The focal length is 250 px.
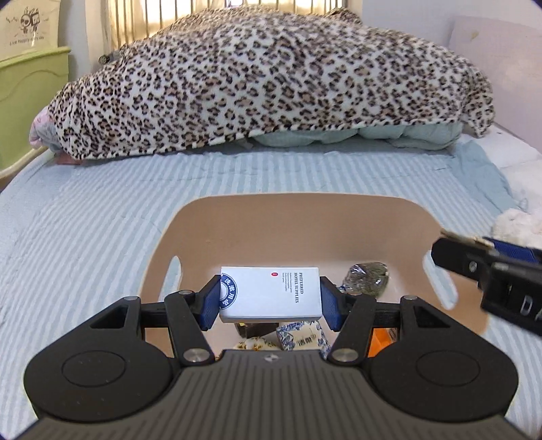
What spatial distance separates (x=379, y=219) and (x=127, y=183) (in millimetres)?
522

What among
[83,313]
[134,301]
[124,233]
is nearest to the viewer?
[134,301]

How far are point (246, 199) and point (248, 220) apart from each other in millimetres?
28

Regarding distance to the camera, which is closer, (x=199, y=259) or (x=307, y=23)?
(x=199, y=259)

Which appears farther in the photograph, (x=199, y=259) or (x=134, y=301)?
(x=199, y=259)

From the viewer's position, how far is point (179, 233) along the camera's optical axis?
25.2 cm

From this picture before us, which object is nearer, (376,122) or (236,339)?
(236,339)

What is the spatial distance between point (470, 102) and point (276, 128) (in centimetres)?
64.3

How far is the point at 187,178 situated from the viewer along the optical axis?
52.6 cm

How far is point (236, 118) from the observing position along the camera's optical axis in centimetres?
56.6

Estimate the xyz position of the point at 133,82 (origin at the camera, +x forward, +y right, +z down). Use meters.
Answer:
(0.530, -0.369, -0.369)

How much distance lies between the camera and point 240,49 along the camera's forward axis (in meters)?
0.493

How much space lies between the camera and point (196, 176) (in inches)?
20.80

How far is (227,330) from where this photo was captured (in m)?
0.270

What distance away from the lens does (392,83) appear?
51.7cm

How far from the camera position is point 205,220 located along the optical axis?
283 mm

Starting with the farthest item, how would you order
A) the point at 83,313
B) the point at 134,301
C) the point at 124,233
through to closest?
the point at 124,233
the point at 83,313
the point at 134,301

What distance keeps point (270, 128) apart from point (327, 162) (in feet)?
0.528

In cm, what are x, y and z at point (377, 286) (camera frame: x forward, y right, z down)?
(29.0, 13.3, 8.3)

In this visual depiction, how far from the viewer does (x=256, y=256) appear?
32.4 cm

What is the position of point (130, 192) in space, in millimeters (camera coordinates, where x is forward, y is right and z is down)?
(481, -302, -59)

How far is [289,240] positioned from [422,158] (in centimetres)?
53.3

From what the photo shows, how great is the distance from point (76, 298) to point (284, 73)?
23.29 inches
